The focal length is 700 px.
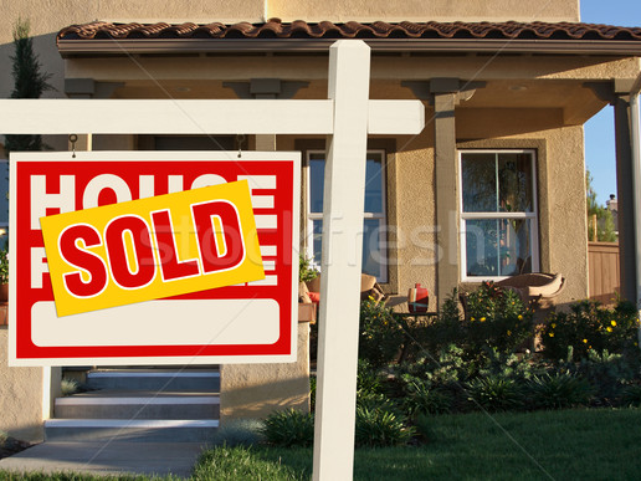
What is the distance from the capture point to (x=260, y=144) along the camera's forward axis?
24.2 feet

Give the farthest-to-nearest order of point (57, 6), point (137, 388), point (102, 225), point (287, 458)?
point (57, 6), point (137, 388), point (287, 458), point (102, 225)

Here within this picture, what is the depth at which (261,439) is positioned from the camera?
225 inches

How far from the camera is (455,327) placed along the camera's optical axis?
741 cm

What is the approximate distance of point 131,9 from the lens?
32.2ft

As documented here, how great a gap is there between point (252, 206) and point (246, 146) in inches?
300

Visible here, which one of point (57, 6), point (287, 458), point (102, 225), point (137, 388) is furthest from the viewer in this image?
point (57, 6)

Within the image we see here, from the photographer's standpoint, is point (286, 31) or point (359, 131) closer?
point (359, 131)

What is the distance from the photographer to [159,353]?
1856 millimetres

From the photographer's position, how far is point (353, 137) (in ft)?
6.00

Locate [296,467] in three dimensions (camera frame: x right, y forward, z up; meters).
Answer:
(-0.16, 4.73, -1.54)

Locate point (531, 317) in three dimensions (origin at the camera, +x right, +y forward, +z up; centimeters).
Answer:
(234, 781, -86)

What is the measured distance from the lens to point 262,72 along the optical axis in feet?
27.0

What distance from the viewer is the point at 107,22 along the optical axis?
9.39 meters

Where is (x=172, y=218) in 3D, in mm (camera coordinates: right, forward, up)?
(-383, 1795, 58)

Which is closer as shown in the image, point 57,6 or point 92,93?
point 92,93

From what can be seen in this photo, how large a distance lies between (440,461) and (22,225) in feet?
12.6

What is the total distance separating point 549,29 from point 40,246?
300 inches

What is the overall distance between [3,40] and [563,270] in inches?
333

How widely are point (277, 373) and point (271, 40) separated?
152 inches

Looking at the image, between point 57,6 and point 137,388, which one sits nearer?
point 137,388

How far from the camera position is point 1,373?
6075 mm

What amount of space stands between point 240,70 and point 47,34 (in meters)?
3.25
